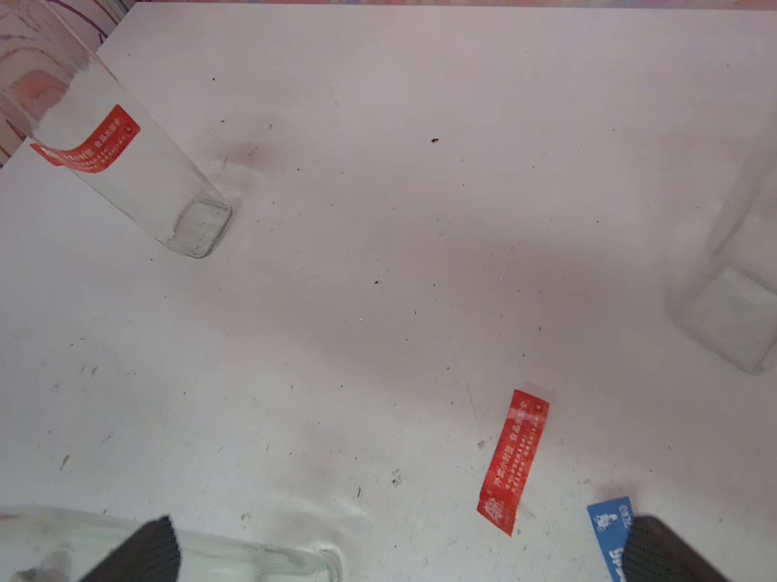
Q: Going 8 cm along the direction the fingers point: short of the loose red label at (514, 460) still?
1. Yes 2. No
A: 1
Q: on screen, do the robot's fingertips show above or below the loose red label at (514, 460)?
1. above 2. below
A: 2
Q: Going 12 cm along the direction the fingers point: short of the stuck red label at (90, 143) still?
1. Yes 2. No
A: 1
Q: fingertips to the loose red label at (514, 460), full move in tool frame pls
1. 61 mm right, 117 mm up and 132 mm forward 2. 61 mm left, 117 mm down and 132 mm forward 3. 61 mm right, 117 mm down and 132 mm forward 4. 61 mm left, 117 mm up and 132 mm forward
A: 3
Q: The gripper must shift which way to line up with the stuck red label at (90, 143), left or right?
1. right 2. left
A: 2
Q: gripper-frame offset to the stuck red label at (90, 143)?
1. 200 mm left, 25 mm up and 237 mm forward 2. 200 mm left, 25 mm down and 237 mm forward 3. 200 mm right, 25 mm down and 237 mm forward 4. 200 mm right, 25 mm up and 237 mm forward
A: 1
